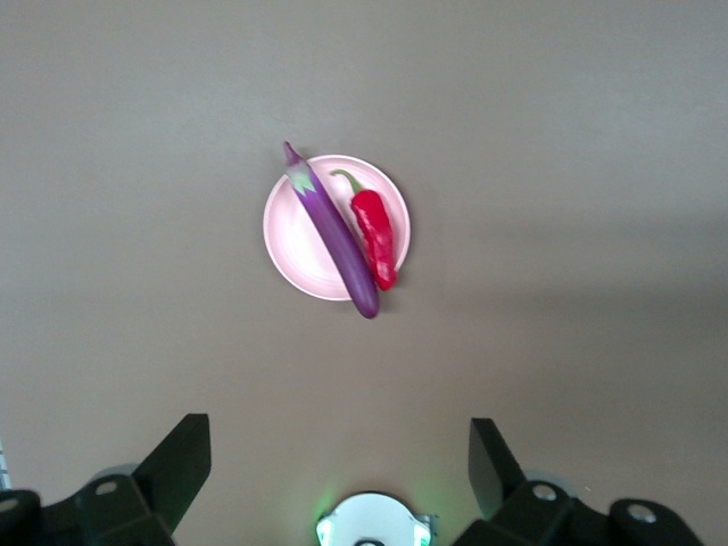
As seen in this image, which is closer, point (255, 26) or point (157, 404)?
point (255, 26)

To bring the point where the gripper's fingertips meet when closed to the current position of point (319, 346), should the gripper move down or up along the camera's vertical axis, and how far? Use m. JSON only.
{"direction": "down", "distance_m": 0.042}

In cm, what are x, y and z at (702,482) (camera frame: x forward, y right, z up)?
(68.0, 52.0, -31.8)

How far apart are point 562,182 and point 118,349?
0.71m

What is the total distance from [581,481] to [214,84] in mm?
807

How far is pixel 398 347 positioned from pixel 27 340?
1.952ft

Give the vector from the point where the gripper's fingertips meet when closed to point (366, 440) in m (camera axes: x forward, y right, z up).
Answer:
(0.541, 0.009, -0.199)

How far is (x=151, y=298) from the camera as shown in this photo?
670mm

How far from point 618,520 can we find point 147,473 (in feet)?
0.38

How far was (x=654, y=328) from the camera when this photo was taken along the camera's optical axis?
627 millimetres

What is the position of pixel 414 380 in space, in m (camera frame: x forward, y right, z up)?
(0.674, 0.072, -0.157)

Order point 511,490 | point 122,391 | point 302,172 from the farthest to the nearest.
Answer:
point 122,391, point 302,172, point 511,490

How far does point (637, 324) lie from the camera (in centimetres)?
62.7

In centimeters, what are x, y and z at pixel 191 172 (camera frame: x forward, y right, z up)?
(61.9, -24.8, 14.9)

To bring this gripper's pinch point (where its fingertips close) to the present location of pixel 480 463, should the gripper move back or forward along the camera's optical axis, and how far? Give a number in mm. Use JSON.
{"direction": "back", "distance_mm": 28}

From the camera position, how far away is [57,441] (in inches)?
29.45

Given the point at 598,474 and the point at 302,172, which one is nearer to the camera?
the point at 302,172

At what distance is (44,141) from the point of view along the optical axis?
62.3 centimetres

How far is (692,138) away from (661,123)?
45 millimetres

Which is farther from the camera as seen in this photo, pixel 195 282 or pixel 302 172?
pixel 195 282

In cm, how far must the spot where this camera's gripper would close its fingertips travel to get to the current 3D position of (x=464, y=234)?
48.9

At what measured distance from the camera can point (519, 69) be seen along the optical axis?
55.8 cm

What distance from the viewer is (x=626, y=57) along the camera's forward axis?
546mm

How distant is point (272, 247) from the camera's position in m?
0.61

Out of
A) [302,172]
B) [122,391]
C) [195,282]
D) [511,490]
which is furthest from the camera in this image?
[122,391]

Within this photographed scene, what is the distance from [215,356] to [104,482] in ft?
1.99

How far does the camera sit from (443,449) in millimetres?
700
